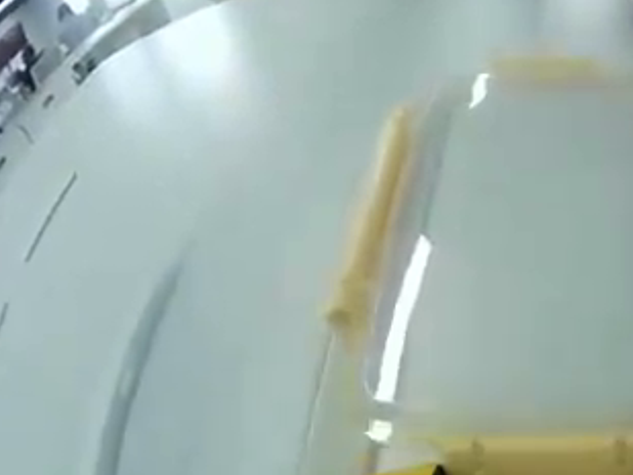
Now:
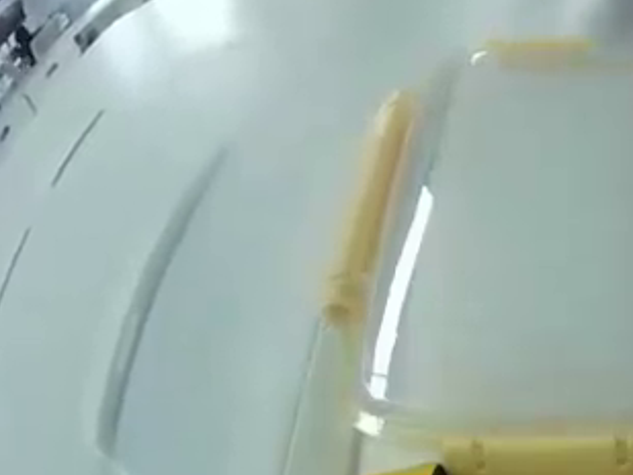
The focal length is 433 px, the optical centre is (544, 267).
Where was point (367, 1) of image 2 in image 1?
[357, 47]
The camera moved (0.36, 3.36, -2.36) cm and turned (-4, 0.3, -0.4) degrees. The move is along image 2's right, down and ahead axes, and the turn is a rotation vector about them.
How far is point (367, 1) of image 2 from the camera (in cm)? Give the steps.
Match in image 1: (357, 47)
Lens distortion: too large to triangulate
Depth by eye ≈ 29.6 cm
